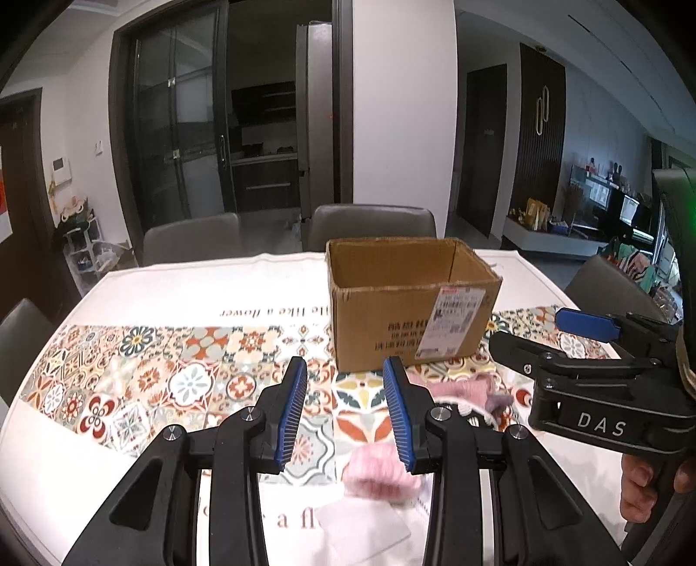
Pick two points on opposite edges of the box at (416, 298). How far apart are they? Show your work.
True size ~ 20.5 cm
Edge pixels: (412, 237), (421, 364)
Apparent size = sqrt((421 - 412)**2 + (364 - 237)**2) = 127 px
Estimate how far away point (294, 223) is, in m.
2.922
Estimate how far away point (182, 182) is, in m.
1.360
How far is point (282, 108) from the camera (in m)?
2.729
